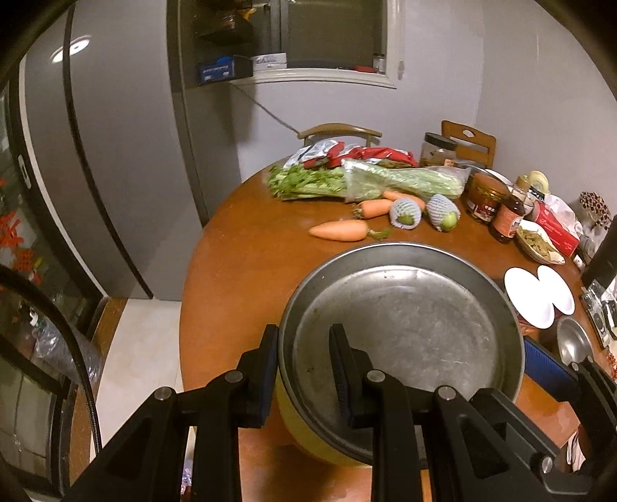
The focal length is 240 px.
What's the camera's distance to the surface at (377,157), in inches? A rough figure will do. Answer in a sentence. From the viewpoint of this photo, the surface at (377,157) is 17 inches away.
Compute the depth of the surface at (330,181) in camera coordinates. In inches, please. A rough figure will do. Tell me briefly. The surface at (330,181) is at a depth of 16 inches.
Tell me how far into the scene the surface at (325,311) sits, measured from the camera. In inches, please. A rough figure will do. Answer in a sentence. In camera coordinates, the surface at (325,311) has a depth of 6 inches.
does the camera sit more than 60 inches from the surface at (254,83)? Nope.
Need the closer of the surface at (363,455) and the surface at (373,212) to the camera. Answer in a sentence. Between the surface at (363,455) and the surface at (373,212), the lens is nearest to the surface at (363,455).
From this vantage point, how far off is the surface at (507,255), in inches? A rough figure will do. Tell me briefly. The surface at (507,255) is at a depth of 14 inches.
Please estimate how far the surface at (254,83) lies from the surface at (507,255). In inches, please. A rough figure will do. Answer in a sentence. Measured in 3D, the distance from the surface at (254,83) to the surface at (507,255) is 53 inches.
